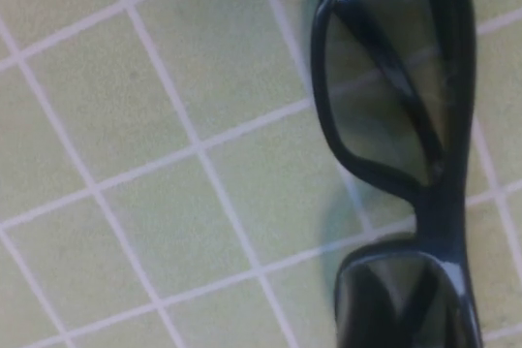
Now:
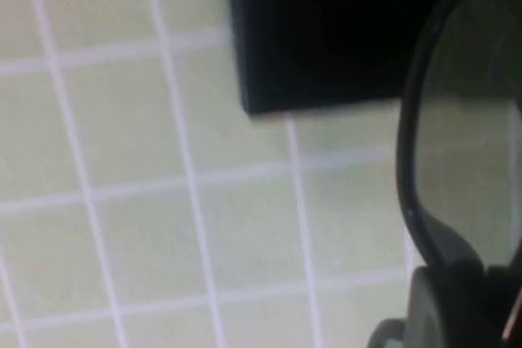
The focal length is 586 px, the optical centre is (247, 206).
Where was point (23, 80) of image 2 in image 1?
out of view
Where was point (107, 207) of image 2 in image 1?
[36, 63]
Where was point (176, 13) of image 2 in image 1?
out of view
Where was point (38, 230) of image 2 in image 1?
out of view
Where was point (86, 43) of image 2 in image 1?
out of view
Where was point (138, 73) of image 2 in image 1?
out of view
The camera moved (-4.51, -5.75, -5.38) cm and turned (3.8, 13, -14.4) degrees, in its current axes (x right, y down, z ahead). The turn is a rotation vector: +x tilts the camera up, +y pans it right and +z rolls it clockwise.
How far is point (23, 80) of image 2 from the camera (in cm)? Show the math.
Same point in image 1: out of view, so can't triangulate
Depth by eye ≈ 21.1 cm
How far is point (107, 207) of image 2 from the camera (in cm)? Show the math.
Same point in image 1: (36, 63)
Lens distortion: small
Corrected for the turn = (36, 63) rotated by (-3.8, -13, 14.4) degrees = (-80, 21)
Shift in x = -80 − 107 = -187 px
Pixels from centre = -80 − 247 = -327 px
Depth = (focal length × move right − pixels from centre × move ahead) / shift = (586 × (-4.51) − (-327) × (-5.38)) / (-187) = (-2642.86 − 1759.26) / (-187) = -4402.12 / (-187) = 23.5 cm
